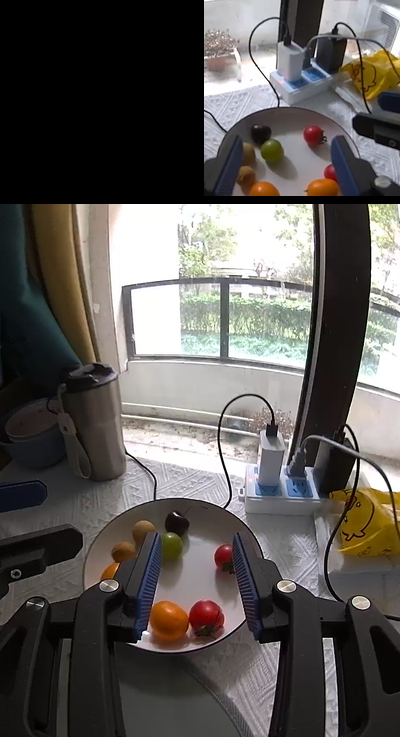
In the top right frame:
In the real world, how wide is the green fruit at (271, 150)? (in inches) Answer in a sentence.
It measures about 1.1in.
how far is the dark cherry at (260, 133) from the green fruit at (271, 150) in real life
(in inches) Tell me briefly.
About 1.3in, straight-line.
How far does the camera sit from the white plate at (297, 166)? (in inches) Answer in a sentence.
It's 10.5in away.
